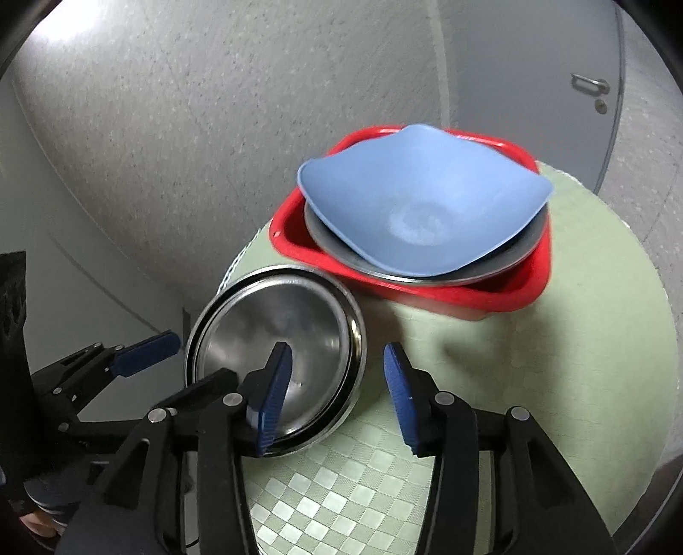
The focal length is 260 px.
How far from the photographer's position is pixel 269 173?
44.69 inches

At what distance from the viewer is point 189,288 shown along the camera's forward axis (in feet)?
4.93

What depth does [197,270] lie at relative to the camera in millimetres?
1421

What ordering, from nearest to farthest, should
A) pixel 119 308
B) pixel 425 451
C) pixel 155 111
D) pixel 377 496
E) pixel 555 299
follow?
1. pixel 425 451
2. pixel 377 496
3. pixel 555 299
4. pixel 155 111
5. pixel 119 308

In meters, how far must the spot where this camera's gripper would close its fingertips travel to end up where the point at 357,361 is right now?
0.04

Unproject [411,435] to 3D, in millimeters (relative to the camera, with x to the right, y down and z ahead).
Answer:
(24, 49, 72)

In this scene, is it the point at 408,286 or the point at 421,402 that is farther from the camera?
the point at 408,286

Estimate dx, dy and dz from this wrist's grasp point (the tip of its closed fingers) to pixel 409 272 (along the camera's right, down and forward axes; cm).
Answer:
(4.3, -4.3, 3.0)

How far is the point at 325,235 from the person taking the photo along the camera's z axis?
20.1 cm

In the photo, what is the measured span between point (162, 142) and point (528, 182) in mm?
1204

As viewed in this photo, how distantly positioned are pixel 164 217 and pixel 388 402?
4.333ft

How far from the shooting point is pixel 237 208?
121.7 cm

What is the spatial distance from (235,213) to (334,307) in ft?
4.03

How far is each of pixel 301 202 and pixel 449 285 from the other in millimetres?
170

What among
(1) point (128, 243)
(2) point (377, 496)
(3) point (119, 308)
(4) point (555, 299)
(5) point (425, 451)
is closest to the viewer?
(5) point (425, 451)

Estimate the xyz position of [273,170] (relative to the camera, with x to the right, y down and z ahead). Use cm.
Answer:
(-30.6, -53.1, 113.5)

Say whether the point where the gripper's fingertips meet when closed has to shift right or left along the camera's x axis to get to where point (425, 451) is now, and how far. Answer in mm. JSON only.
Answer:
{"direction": "right", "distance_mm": 26}

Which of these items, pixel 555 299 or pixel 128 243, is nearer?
pixel 555 299

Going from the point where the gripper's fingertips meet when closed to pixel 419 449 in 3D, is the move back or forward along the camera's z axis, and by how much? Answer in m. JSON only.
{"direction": "back", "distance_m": 0.064}

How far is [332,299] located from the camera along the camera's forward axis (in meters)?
0.19

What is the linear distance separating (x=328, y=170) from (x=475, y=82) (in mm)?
1221

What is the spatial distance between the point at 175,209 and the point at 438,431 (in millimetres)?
1357

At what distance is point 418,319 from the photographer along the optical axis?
0.24 m

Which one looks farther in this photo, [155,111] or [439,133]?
[155,111]

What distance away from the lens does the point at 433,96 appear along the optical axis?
3.413 ft

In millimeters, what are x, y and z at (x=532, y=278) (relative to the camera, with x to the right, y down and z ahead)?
(141, -3, 151)

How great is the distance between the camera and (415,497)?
0.512 ft
